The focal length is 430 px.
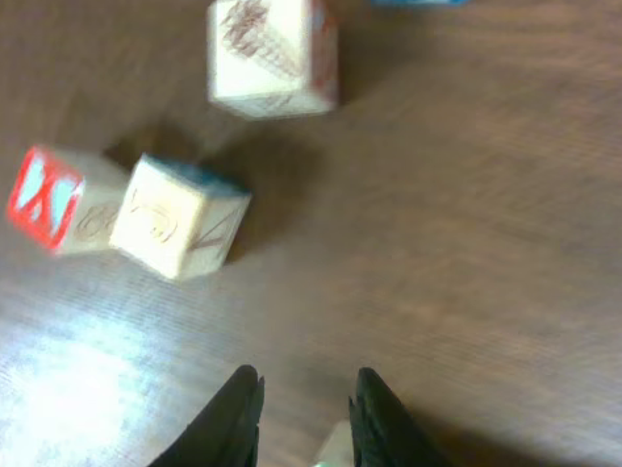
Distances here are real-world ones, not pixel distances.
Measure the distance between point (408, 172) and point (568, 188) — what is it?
0.153 feet

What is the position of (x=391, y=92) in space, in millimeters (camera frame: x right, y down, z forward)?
(26, -47, 141)

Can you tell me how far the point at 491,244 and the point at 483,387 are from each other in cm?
4.6

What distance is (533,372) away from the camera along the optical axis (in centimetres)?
13.1

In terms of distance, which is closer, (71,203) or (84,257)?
(71,203)

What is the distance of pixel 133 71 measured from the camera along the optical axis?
17.4 cm

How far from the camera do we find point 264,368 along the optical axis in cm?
16.1

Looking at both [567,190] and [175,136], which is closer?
[567,190]

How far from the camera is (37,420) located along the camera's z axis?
201mm

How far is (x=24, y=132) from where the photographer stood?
0.642 feet

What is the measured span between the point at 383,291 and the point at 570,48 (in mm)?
92

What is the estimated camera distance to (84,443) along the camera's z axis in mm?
192

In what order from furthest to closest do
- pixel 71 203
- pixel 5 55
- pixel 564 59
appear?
pixel 5 55
pixel 71 203
pixel 564 59

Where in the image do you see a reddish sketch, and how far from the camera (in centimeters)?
(275, 50), 12.1 centimeters

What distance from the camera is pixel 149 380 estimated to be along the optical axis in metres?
0.18

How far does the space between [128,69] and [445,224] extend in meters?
0.14

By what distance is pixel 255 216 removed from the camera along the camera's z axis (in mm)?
159

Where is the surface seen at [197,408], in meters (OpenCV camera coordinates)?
(-0.046, 0.071, 0.171)
